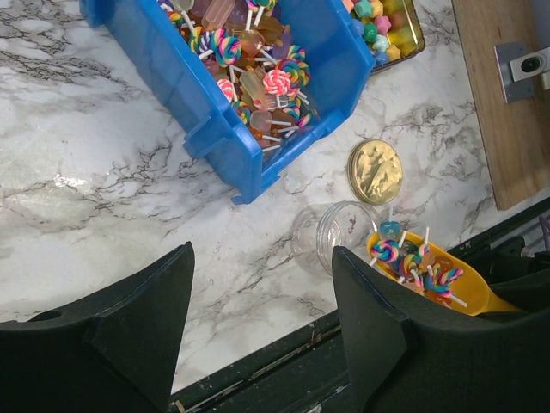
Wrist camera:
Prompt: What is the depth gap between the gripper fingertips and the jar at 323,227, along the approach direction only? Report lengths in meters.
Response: 0.158 meters.

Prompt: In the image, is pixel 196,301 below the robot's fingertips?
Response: Yes.

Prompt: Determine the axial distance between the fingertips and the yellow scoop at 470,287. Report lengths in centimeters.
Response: 7.0 centimeters.

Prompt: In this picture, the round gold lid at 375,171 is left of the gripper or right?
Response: Right.

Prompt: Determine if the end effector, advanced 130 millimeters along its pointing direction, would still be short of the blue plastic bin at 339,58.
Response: Yes.

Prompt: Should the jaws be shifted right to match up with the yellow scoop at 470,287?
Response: Yes.

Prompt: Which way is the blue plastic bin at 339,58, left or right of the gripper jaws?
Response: Right.

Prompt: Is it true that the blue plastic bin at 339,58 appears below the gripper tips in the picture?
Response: No.

